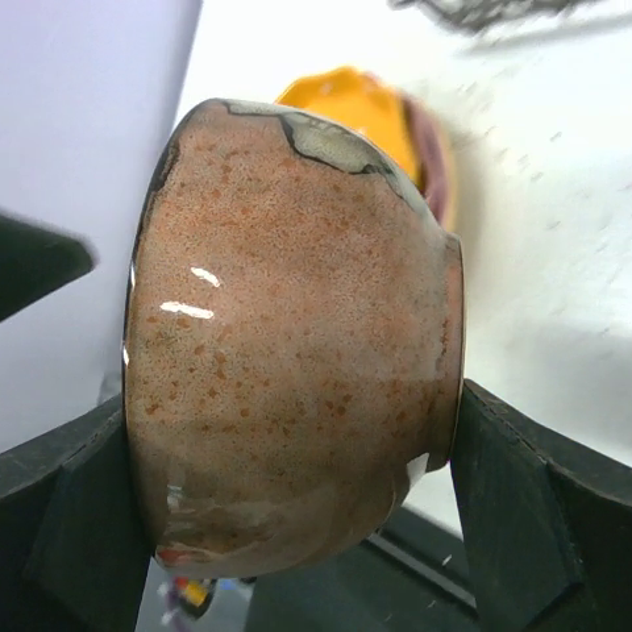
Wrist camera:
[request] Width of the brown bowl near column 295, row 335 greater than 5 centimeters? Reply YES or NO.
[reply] YES
